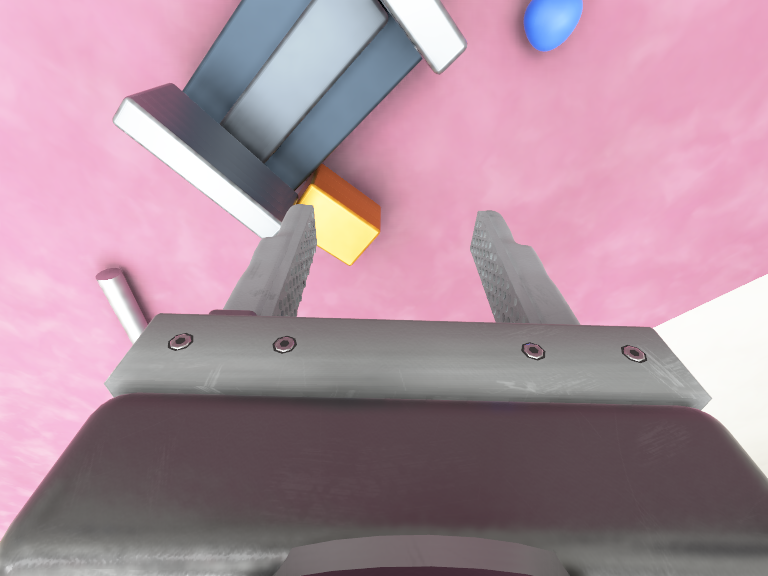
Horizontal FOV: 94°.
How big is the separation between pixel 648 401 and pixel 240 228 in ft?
1.000

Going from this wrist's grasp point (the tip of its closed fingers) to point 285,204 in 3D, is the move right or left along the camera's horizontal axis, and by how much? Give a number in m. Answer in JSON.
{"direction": "left", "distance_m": 0.067}

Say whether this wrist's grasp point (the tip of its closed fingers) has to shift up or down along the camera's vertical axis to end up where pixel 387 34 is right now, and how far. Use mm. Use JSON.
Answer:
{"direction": "up", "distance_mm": 119}

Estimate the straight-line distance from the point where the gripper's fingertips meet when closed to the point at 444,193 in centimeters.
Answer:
14.2

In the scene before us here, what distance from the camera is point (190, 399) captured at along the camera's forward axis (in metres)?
0.061

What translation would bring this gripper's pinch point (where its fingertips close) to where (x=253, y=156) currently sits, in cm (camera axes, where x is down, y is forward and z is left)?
(-5.6, 6.6, 8.8)

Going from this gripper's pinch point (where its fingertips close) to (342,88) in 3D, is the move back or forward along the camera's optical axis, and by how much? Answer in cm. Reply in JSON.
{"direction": "forward", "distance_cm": 6.1}

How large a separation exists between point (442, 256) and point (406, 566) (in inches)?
11.61

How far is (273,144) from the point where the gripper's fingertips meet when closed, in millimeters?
127

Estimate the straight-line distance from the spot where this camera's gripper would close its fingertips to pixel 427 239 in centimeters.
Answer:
15.6

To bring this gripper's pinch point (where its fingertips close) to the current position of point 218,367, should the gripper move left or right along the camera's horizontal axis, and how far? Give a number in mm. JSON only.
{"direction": "left", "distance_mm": 36}

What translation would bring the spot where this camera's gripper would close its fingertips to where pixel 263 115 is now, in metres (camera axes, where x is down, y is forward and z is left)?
(-0.081, 0.064, 0.081)

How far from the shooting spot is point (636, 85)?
0.791ft

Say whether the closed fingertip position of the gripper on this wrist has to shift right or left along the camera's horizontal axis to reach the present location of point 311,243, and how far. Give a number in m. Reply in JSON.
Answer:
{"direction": "left", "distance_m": 0.035}

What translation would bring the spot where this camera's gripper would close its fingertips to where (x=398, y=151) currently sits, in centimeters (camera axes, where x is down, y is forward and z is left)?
(-7.5, 10.6, -0.6)

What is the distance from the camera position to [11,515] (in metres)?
0.676

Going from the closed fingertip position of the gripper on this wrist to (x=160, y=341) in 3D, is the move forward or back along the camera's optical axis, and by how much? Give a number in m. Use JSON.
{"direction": "back", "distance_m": 0.090}

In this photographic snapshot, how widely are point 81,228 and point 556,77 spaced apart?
391 millimetres

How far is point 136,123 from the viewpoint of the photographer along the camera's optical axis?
17.5 cm

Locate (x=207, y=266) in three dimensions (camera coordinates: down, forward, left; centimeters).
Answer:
(-2.0, 33.1, 16.3)
